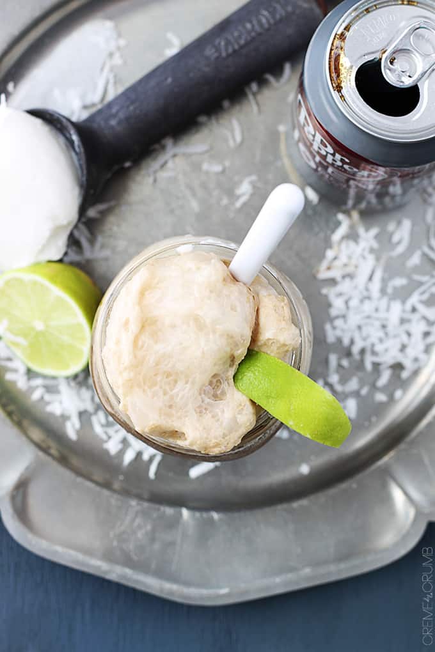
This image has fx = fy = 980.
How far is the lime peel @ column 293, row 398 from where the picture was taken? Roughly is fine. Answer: about 13 inches
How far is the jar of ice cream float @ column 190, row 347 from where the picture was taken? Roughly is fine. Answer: about 13 inches
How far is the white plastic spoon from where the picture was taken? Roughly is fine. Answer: about 13 inches
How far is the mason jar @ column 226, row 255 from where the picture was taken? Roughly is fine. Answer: about 15 inches
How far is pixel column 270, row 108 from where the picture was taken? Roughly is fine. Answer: about 18 inches
